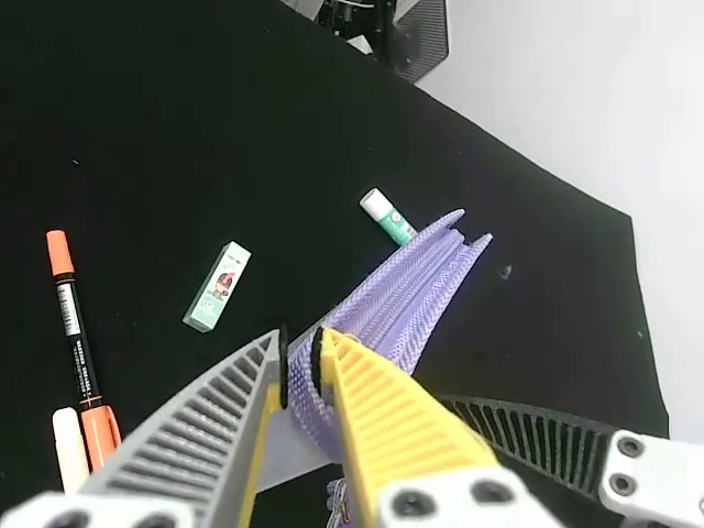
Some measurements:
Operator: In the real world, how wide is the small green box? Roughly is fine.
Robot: The real-world width of the small green box is close to 2 cm.
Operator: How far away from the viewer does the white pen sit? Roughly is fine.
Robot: Seen from the camera, the white pen lies at a depth of 26 cm.
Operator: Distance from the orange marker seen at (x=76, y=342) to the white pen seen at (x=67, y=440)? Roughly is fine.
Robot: The distance from the white pen to the orange marker is 5 cm.
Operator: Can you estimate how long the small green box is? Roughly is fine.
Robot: The true length of the small green box, not its pixel size, is 7 cm.
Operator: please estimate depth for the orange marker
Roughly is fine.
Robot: The z-distance from the camera to the orange marker is 28 cm.
